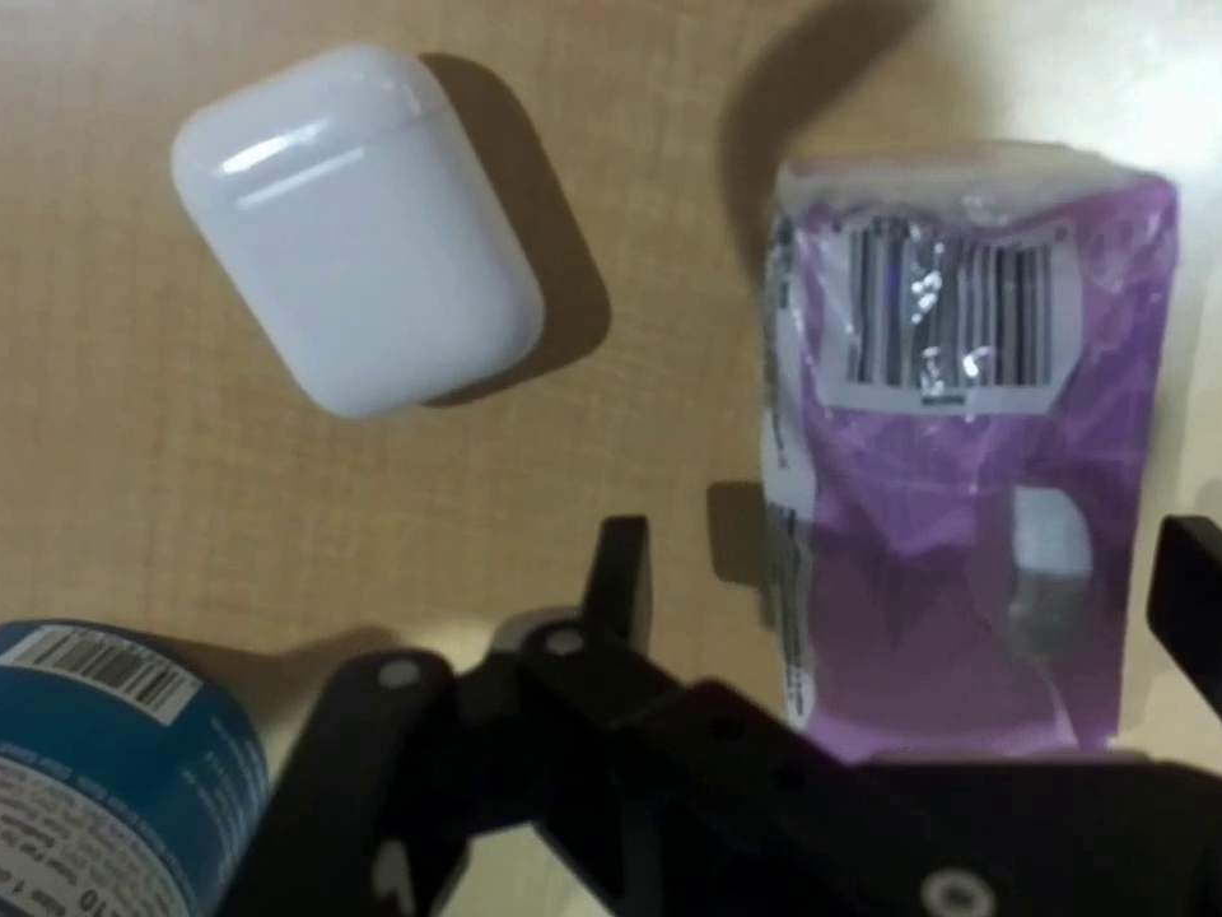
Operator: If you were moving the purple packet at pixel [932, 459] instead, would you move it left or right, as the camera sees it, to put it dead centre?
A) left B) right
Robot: A
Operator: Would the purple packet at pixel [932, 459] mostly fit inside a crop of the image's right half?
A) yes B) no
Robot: A
